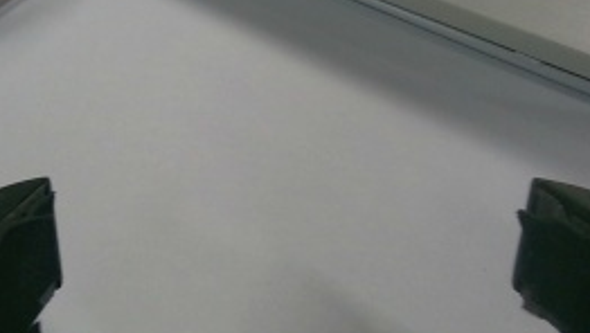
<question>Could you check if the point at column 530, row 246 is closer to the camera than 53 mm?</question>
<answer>No.</answer>
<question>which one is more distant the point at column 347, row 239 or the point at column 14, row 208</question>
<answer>The point at column 347, row 239.</answer>
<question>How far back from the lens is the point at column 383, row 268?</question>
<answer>152 mm.</answer>
